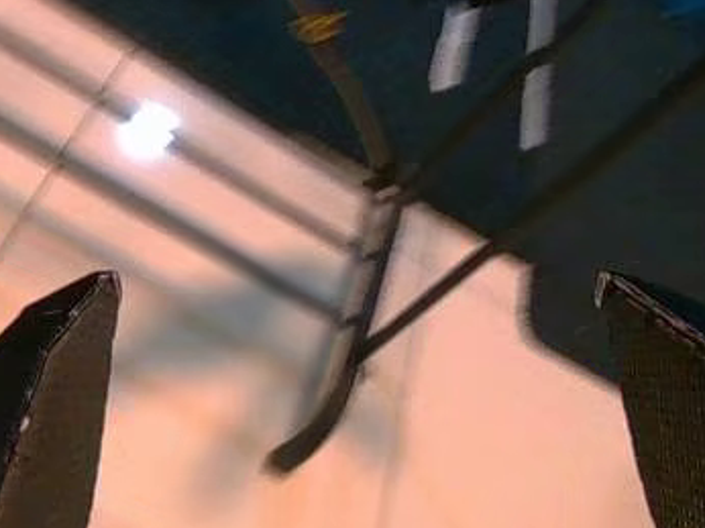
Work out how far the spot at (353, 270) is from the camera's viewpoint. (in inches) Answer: Maybe 44.2 inches.
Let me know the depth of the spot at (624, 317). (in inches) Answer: The spot at (624, 317) sits about 4.2 inches away.
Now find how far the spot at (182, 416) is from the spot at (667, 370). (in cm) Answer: It comes to 86.9 centimeters.
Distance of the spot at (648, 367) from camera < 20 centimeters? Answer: yes
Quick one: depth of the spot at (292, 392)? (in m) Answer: About 1.007 meters from the camera.
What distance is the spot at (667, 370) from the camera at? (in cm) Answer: The camera is 9.7 centimeters from the spot at (667, 370).
